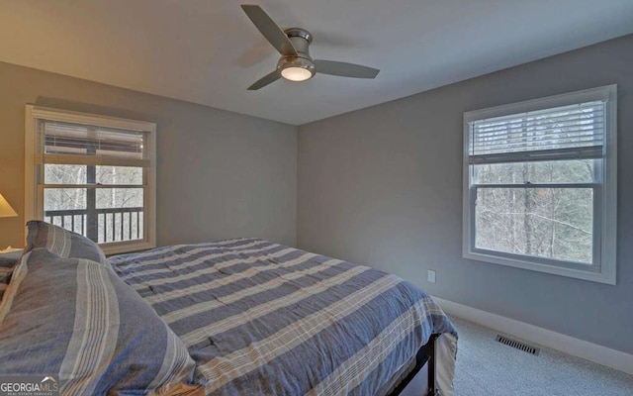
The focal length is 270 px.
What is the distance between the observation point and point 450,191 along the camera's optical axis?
2.85 metres

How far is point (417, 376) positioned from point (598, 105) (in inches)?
95.0

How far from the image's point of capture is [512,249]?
2492 millimetres

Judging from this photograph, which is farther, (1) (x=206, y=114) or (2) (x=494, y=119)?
(1) (x=206, y=114)

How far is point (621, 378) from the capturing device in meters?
1.88

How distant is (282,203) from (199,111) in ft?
6.04

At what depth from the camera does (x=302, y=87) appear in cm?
296

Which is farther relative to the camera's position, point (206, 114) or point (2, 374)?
point (206, 114)

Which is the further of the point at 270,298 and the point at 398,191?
the point at 398,191

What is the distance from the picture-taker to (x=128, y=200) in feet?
10.2

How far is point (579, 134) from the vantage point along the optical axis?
2.14 metres

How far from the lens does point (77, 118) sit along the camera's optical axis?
2.70 metres

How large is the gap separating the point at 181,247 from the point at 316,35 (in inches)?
81.2

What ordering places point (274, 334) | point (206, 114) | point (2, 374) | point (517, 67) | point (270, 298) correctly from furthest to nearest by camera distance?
point (206, 114)
point (517, 67)
point (270, 298)
point (274, 334)
point (2, 374)

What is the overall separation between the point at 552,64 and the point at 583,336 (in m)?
2.22

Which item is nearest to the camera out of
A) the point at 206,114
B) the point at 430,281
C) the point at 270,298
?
the point at 270,298

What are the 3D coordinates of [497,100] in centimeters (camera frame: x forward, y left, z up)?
(254, -172, 93)

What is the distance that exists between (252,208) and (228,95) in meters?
1.65

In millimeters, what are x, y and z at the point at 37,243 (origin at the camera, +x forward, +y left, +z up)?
(1273, 1333, -215)

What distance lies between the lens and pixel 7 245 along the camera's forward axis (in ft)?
8.09

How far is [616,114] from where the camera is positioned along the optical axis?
1.98 m

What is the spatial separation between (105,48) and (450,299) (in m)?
3.95

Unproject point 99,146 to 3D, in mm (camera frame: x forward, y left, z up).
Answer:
(2889, 2349, 562)
